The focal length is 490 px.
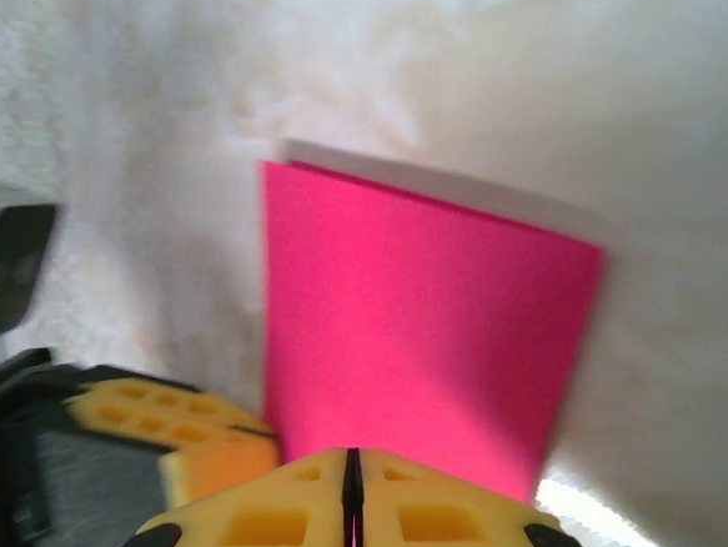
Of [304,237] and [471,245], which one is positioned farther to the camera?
[304,237]

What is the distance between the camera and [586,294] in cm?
8.7

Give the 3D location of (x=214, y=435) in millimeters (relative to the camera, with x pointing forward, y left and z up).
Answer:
(152, 47, -51)

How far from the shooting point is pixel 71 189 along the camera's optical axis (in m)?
0.308

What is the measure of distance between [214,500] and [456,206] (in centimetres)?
7.2

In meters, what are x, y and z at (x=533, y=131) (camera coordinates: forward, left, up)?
(0.092, -0.031, 0.026)

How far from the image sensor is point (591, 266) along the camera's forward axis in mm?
86

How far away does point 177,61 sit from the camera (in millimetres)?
187

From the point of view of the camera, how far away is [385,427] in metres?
0.127

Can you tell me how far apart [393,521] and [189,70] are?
0.571ft

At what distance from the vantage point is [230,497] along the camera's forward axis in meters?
0.069

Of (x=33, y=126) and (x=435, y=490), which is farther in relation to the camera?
(x=33, y=126)

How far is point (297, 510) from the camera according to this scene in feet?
0.224

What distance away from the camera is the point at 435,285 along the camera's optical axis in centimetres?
11.1

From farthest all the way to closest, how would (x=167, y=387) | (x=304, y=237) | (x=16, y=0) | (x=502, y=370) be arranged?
(x=16, y=0) → (x=167, y=387) → (x=304, y=237) → (x=502, y=370)

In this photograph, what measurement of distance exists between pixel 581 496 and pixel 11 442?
0.143 m

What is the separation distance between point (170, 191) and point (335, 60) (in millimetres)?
109

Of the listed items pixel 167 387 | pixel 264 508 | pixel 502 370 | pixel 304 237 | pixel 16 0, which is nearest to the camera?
pixel 264 508

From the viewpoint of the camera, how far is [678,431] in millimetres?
80

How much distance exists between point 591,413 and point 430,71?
0.076 m

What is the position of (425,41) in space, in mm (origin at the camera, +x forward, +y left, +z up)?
(107, -13, 50)

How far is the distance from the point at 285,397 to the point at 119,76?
0.178 m

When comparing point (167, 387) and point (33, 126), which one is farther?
point (33, 126)
